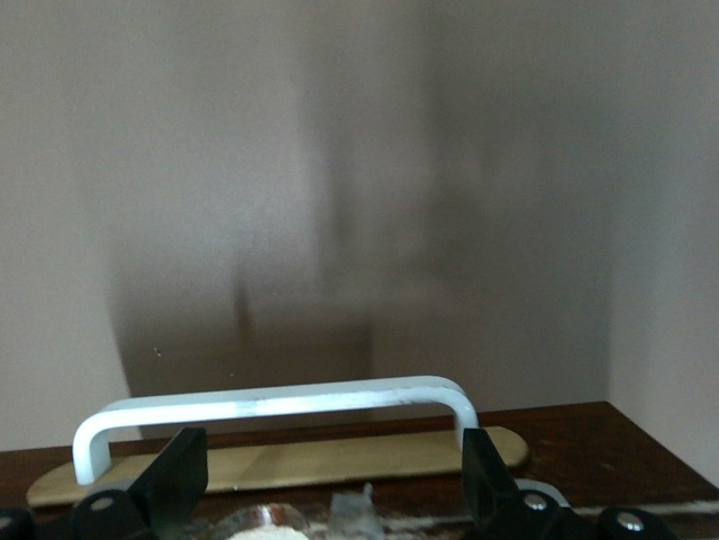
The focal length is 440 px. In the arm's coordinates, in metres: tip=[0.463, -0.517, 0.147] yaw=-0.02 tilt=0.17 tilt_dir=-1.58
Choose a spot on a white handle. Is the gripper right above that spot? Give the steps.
White handle: pixel (402, 390)
Spot straight below the gripper: (338, 408)
Error right in the picture ≈ 0.028 m
Error up in the picture ≈ 0.008 m
Picture right, in the arm's axes = (cos(yaw), sin(yaw)) = (cos(-0.02), sin(-0.02)) = (1.000, -0.020)
Picture up, in the arm's axes = (-sin(yaw), cos(yaw)) = (0.020, 1.000)
Move = error right × picture right + error up × picture up = 0.028 × (1.000, -0.020) + 0.008 × (0.020, 1.000) = (0.028, 0.007) m
Goal = tip + move = (0.463, -0.517) + (0.028, 0.007) = (0.491, -0.510) m
Length of the move = √(0.028² + 0.007²) = 0.029 m
Lined up (within 0.02 m)? 0.029 ≥ 0.02, so no
